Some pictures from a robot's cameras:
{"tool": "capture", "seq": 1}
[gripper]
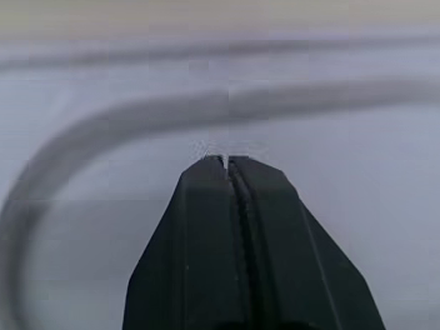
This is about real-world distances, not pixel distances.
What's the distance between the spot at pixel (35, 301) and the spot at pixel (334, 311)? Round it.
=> roughly 5cm
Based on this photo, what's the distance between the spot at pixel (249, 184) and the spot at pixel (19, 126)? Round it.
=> roughly 5cm
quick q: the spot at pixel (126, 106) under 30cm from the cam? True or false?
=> true
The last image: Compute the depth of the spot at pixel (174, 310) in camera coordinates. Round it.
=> roughly 6cm
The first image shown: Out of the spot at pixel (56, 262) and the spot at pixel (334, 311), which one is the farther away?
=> the spot at pixel (56, 262)
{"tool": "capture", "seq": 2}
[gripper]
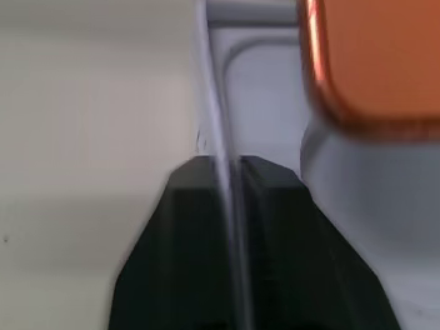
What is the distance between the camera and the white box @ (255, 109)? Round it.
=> roughly 11cm
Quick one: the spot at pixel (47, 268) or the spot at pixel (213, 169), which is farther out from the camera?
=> the spot at pixel (47, 268)
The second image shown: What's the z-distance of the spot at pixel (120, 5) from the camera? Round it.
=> roughly 15cm
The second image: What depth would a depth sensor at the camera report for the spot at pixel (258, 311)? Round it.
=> roughly 7cm
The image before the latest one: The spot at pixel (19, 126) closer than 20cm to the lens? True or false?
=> true
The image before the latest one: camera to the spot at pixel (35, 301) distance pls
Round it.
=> roughly 9cm
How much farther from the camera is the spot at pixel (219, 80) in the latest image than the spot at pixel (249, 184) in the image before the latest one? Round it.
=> 4cm
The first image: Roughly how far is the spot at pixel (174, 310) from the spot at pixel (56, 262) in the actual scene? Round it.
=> roughly 4cm
